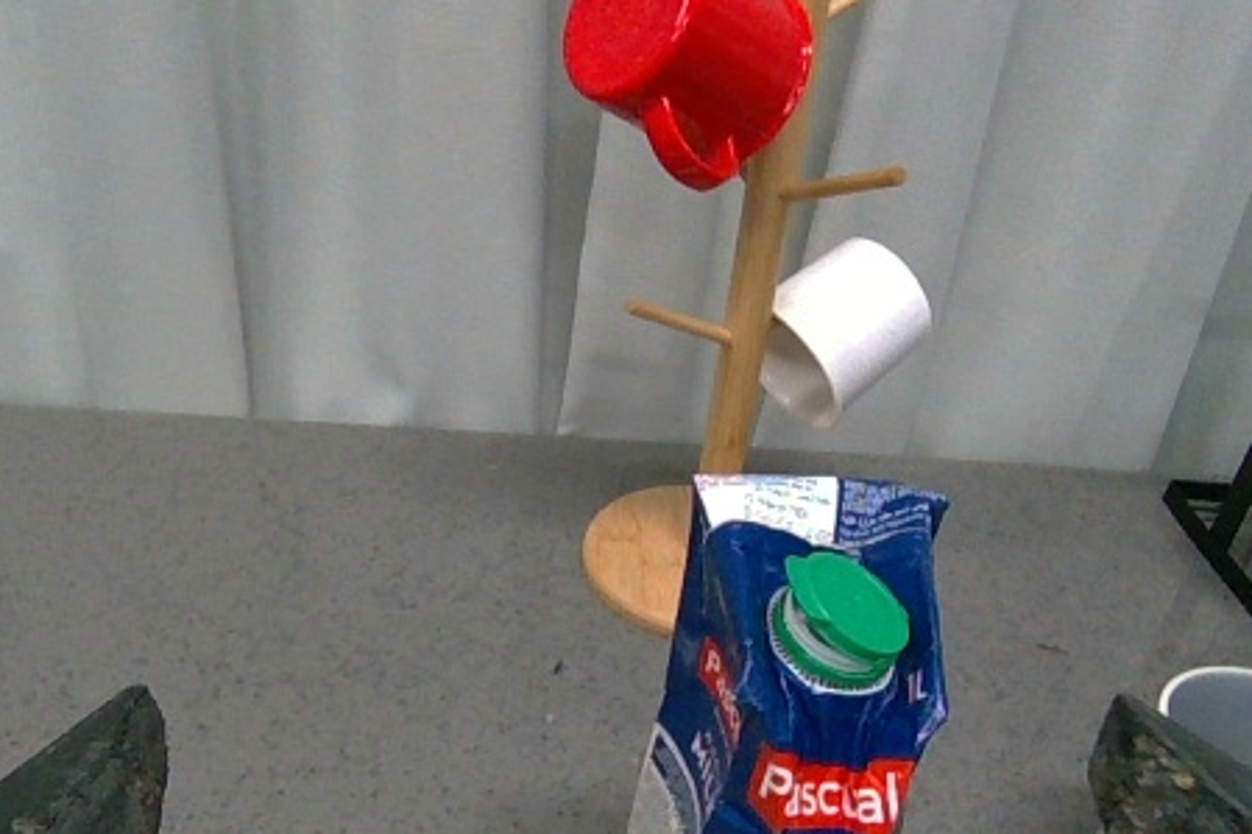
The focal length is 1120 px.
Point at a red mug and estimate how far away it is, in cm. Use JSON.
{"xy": [690, 48], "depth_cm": 38.9}
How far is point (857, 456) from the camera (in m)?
0.72
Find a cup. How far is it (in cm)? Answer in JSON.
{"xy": [849, 313], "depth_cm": 51.2}
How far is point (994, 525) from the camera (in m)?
0.66
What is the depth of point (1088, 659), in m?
0.56
